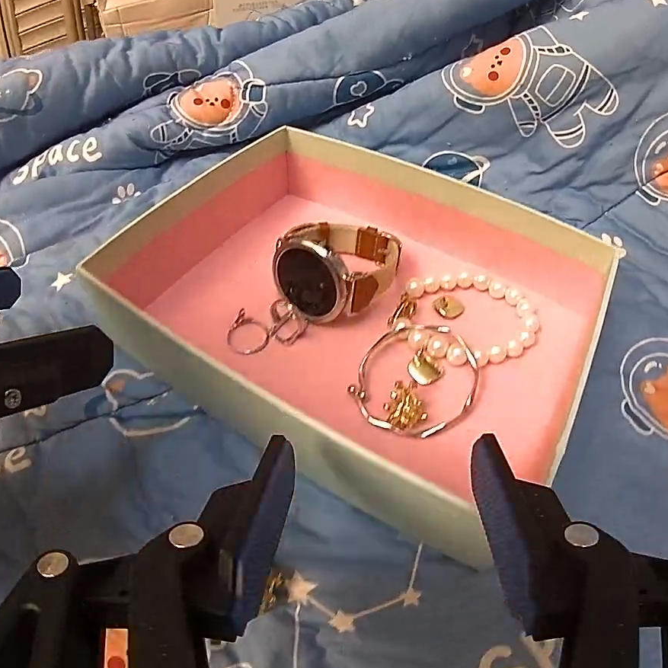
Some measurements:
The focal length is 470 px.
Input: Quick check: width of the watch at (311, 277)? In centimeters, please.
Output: Somewhere near 5.7 cm.
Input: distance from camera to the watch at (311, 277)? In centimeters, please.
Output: I'd estimate 20.6 cm.
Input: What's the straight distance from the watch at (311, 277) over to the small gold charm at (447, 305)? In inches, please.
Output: Straight line: 2.8 in.
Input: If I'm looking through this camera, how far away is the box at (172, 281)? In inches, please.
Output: Around 9.1 in.
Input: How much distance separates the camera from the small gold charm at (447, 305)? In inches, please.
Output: 9.2 in from the camera.
